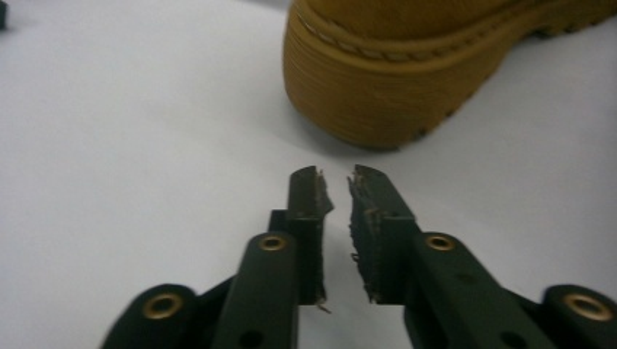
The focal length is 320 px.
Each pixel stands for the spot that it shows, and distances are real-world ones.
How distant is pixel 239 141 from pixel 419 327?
120 mm

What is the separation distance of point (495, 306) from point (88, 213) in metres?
0.158

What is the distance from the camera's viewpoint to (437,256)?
0.064m

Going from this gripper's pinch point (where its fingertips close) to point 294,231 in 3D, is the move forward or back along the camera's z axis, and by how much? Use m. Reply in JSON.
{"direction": "back", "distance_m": 0.037}

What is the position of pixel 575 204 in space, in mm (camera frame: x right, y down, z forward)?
(110, 13, 129)

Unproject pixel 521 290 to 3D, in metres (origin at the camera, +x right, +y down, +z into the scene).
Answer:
(0.077, 0.042, 0.112)

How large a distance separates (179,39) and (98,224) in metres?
0.136

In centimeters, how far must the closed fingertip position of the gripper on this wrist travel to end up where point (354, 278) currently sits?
3.4

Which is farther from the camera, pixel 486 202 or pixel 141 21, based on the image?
pixel 141 21

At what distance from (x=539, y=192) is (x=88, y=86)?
248 mm

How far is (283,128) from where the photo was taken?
162 mm

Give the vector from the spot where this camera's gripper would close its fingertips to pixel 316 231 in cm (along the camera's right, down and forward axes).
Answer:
(-0.7, 0.7, -3.7)

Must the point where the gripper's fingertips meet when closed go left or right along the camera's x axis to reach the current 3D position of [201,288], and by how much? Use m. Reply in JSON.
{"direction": "left", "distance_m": 0.049}

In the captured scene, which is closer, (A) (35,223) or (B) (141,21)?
(A) (35,223)

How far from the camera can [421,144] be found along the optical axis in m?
0.151

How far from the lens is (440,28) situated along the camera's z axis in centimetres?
10.9

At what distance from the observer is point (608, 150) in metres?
0.142

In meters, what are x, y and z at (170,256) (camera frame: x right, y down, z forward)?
(-0.055, 0.034, 0.128)

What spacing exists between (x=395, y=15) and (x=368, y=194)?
0.202ft

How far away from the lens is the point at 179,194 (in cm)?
14.4

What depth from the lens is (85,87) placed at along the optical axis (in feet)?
0.631

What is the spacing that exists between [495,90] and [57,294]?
222 mm

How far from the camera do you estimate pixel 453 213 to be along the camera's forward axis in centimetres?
13.0

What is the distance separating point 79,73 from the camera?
0.201 metres

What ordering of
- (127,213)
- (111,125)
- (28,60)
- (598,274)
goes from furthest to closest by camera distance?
(28,60) > (111,125) > (127,213) > (598,274)

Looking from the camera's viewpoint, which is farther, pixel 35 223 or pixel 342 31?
pixel 35 223

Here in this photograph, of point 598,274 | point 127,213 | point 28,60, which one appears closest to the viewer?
point 598,274
